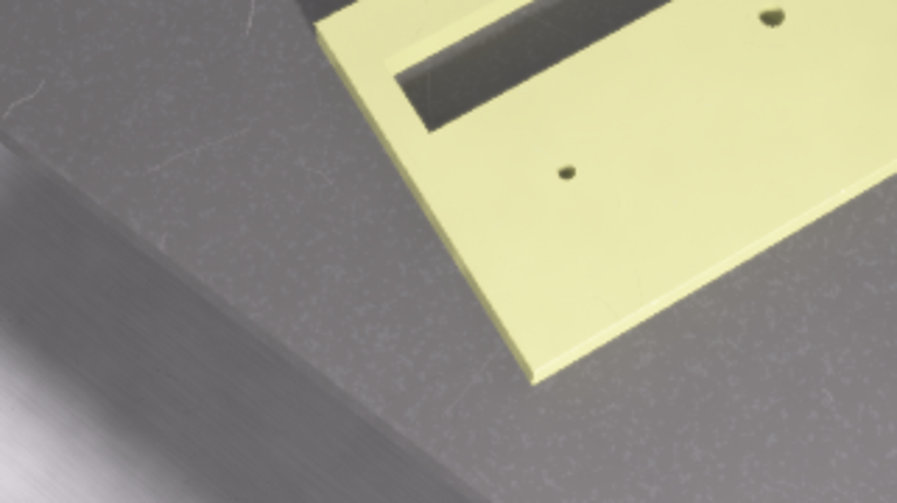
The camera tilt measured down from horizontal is 71 degrees.
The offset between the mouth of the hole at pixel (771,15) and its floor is 0.01 meters.
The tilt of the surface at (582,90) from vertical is 90 degrees.
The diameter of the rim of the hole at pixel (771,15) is 0.01 meters.
